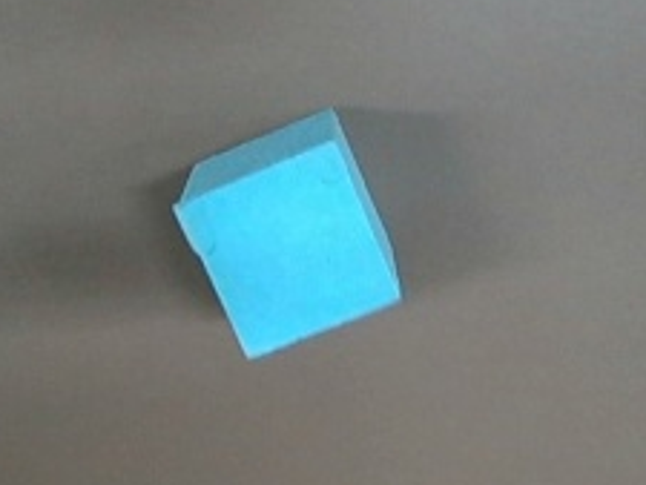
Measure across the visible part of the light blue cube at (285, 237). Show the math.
Actual size ≈ 6.2 cm
Edges: (205, 272), (371, 200)
Size in the image = √((371 - 205)² + (272 - 200)²) = 181 px
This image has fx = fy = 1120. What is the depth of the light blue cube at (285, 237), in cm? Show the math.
Depth = focal length × actual size / size in the image = 1120 × 6.2 / 181 = 38.4 cm
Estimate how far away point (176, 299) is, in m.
0.448
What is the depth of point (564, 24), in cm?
40.8
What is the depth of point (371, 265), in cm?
37.6
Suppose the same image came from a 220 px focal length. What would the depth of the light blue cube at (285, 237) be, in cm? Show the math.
Depth = focal length × actual size / size in the image = 220 × 6.2 / 181 = 7.5 cm
